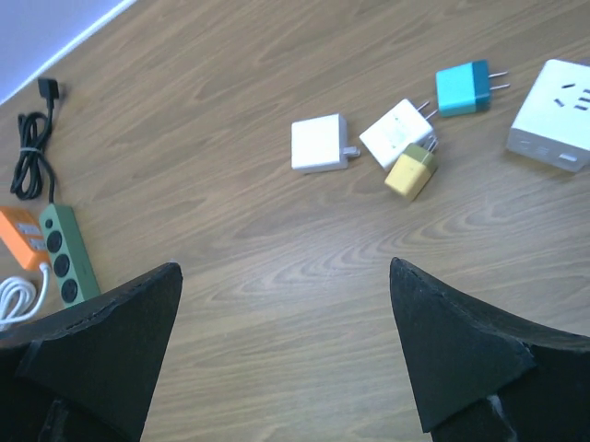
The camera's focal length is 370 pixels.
Q1. Give the horizontal offset in the image from the fingertips to the white cube at <558, 115>. In m, please. Tell me briefly.
A1. Around 0.203 m right.

Q2. Which of the yellow plug at <410, 171> and the teal plug at <464, 87> sits nearer to my fingertips? Tell me briefly.
A2. Should be the yellow plug.

Q3. depth of the white cube at <558, 115>
In m, please. Tell me briefly.
A3. Looks like 0.271 m.

